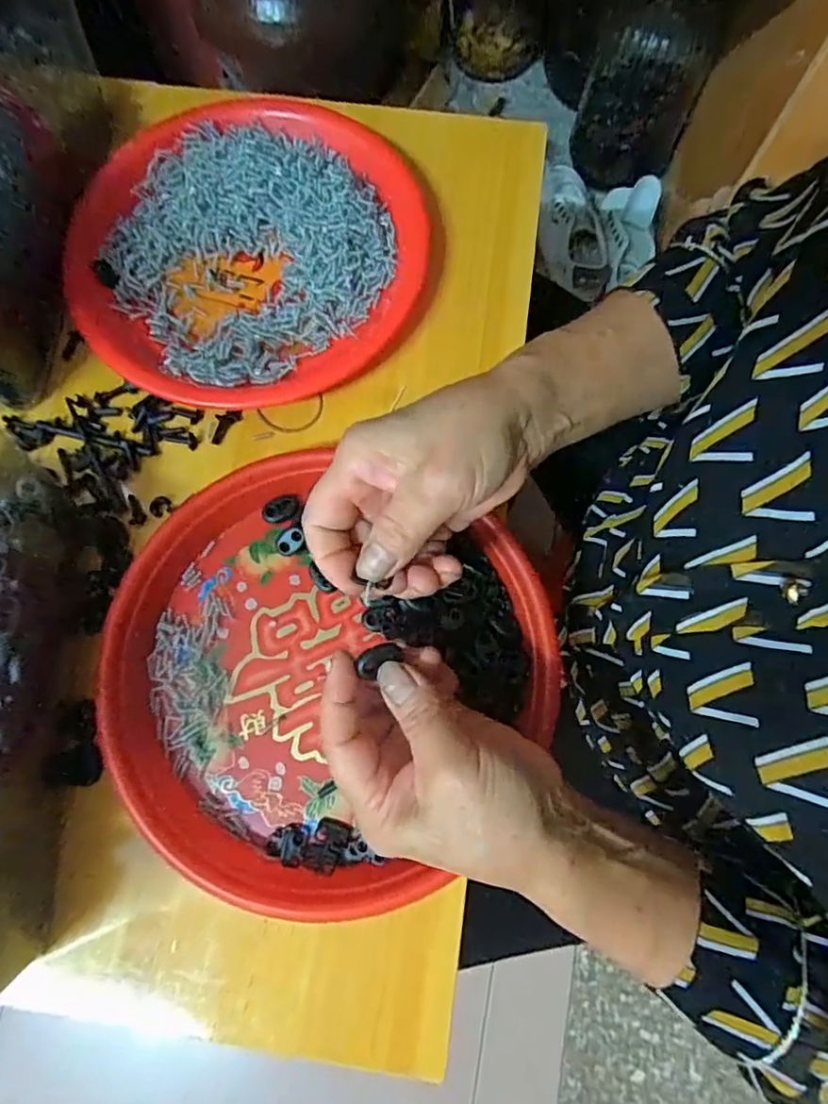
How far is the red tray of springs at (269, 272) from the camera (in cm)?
37.6
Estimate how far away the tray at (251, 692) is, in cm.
31.3
